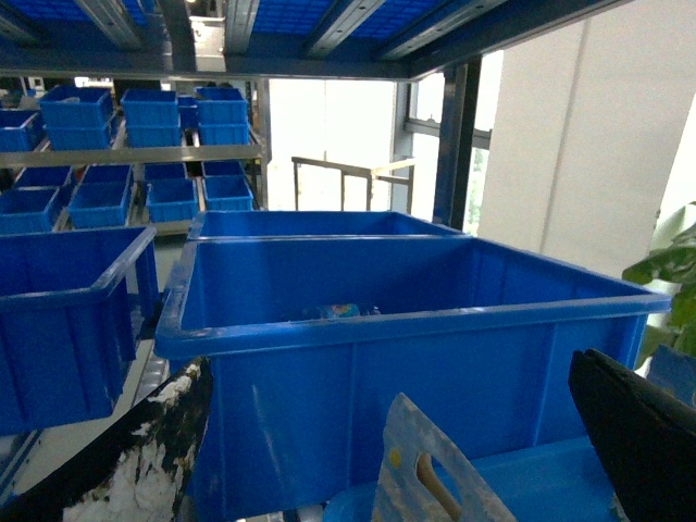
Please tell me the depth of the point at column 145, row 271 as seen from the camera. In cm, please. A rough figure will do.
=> 79 cm
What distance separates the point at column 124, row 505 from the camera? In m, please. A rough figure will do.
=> 0.07 m
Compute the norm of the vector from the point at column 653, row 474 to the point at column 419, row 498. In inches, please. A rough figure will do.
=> 8 in
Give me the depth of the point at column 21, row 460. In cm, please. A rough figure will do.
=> 50 cm
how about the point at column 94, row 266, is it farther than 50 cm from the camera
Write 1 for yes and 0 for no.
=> 1
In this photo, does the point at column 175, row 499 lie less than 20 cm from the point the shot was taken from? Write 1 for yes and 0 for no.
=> 1
